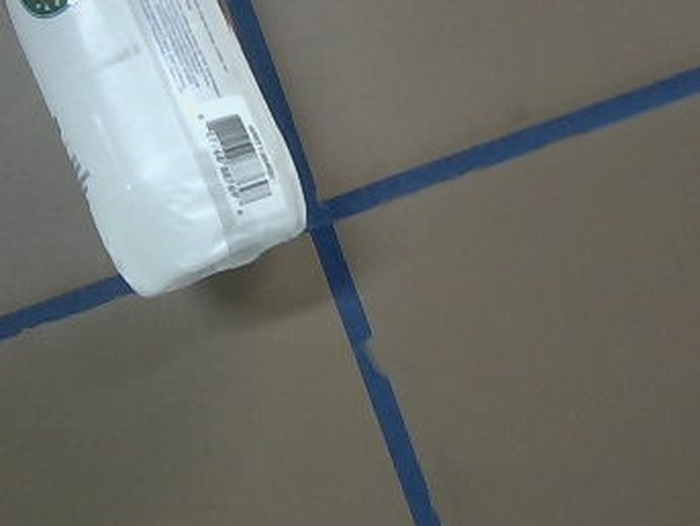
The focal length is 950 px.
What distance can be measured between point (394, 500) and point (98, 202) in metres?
0.17

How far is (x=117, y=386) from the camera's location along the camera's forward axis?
0.40 meters

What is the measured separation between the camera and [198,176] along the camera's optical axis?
31.9 centimetres

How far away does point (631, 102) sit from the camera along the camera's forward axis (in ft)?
1.20

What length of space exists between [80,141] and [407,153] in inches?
4.98

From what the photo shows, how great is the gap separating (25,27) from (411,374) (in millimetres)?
197

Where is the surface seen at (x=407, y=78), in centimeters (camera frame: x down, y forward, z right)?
(-7.4, 37.8, 2.3)

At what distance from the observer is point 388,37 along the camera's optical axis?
1.243 ft

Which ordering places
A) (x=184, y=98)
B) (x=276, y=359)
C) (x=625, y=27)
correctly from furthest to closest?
(x=276, y=359)
(x=625, y=27)
(x=184, y=98)

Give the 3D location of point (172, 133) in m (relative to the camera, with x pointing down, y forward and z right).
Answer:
(-0.044, 0.318, -0.060)

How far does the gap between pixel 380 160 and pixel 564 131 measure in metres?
0.07

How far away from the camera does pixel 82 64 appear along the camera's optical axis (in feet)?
1.07

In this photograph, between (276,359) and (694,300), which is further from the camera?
(276,359)

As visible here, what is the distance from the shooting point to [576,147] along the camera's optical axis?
14.56 inches

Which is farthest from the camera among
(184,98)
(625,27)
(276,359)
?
(276,359)

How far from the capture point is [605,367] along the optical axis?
0.37m

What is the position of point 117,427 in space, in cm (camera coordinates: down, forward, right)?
(6.9, 40.3, -9.7)

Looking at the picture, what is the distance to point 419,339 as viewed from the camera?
382 millimetres

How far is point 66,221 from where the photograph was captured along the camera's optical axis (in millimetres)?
402

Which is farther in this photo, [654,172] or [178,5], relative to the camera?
[654,172]

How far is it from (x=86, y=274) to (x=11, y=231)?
0.126 feet

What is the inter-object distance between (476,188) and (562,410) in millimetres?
94

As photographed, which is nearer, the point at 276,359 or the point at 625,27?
the point at 625,27
